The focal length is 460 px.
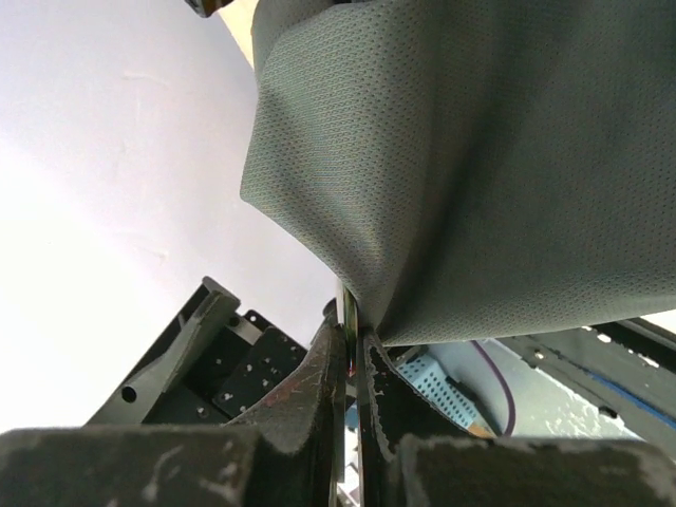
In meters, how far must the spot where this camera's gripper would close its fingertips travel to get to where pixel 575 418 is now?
0.401

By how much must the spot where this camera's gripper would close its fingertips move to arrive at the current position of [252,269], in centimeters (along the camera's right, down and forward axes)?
(-13.8, 0.4, 57.8)

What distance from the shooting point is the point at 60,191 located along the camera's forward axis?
1.867ft

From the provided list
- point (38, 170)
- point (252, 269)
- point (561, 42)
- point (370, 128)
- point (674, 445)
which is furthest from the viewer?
point (252, 269)

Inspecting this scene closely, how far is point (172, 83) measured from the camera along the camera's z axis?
58.3 centimetres

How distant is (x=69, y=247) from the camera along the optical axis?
596 mm

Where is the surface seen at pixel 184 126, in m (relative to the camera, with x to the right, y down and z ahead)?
(-0.199, -0.165, 0.606)

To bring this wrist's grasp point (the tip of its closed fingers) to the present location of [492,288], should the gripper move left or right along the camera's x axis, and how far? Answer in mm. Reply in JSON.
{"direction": "right", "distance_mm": 43}

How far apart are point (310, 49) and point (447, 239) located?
0.069 m

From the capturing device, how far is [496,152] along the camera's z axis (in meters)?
0.146

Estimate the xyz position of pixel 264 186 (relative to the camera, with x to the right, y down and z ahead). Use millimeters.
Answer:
(-19, -18, 124)

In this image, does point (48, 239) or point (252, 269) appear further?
point (252, 269)

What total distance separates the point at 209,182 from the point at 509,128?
556mm

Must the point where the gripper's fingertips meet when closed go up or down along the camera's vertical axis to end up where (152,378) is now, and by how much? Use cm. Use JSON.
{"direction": "down", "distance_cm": 3.7}

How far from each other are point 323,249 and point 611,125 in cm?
9.8

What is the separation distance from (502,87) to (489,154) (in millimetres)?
22

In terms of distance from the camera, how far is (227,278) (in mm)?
711

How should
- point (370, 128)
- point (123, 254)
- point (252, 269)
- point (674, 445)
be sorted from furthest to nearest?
point (252, 269) > point (123, 254) > point (674, 445) > point (370, 128)

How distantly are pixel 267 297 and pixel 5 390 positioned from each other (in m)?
0.366

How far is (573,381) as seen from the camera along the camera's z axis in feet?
1.271

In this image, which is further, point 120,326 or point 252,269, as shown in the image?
point 252,269

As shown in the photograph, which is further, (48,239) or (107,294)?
(107,294)

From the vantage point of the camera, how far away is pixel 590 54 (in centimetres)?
13.9

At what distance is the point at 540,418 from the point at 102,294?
586 mm

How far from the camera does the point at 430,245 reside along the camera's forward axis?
14.3cm

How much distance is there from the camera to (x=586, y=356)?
1.137ft

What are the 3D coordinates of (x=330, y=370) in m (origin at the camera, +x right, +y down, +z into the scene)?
(-0.002, 0.024, 0.095)
